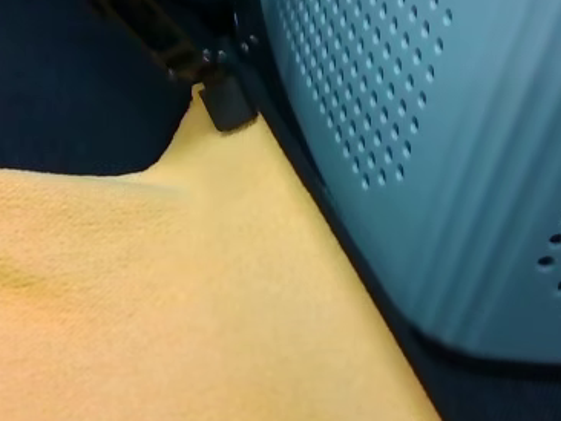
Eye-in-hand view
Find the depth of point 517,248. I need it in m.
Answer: It's about 0.303 metres away.
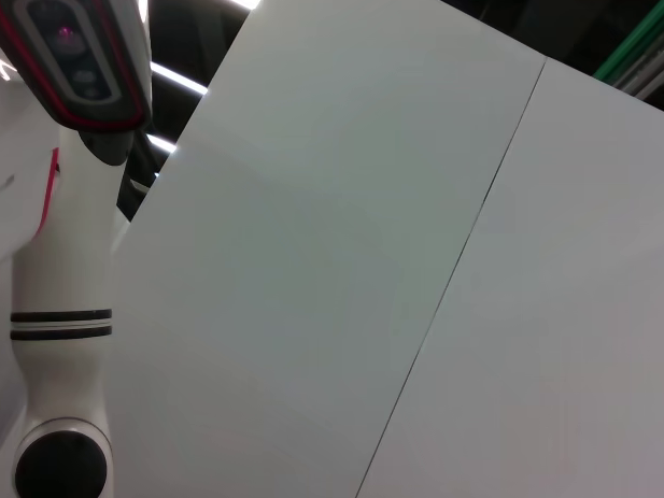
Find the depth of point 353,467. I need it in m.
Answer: It's about 0.781 metres away.
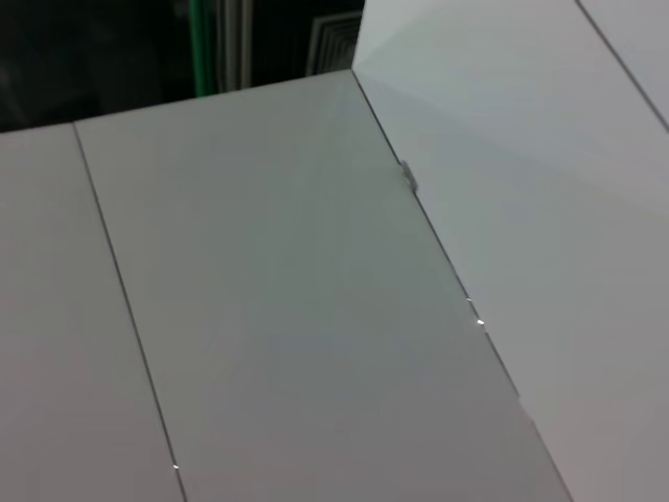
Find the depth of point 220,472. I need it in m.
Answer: It's about 0.661 metres away.
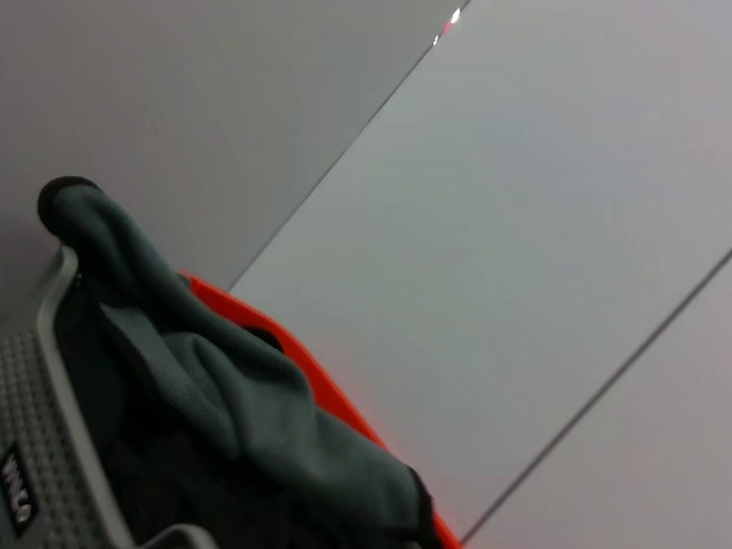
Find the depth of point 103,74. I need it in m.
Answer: It's about 0.567 metres away.
